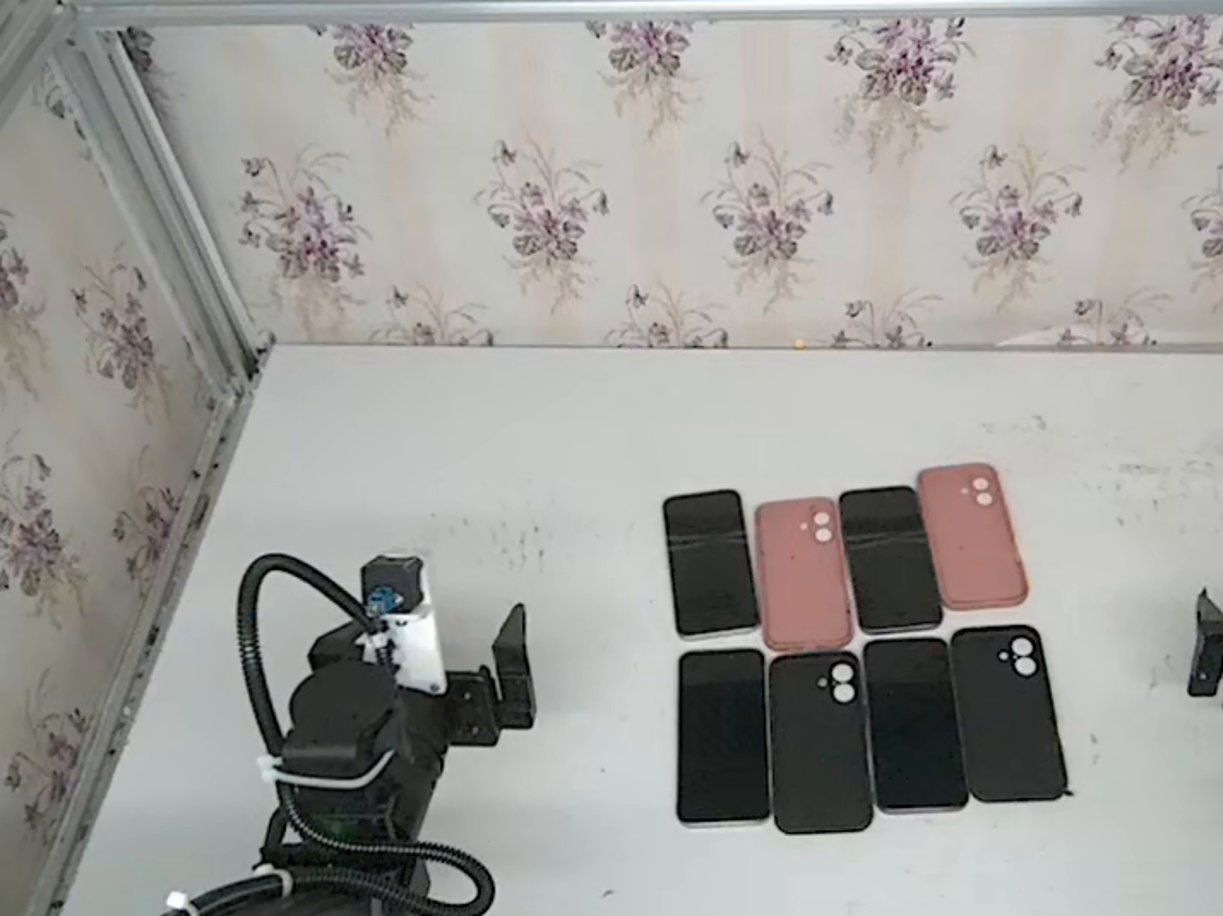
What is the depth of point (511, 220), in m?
1.190
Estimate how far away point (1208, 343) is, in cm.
127.7
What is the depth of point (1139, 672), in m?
1.007
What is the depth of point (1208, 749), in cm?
97.2
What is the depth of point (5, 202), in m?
0.909
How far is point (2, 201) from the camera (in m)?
0.905
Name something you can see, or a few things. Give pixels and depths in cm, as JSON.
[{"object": "dark phone at right", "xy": [704, 533], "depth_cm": 108.7}]
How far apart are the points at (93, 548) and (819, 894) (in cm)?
65.0
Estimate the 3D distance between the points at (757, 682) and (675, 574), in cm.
12.9
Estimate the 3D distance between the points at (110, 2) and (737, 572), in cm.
65.9
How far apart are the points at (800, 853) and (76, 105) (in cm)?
82.0
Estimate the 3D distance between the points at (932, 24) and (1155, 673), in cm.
57.4
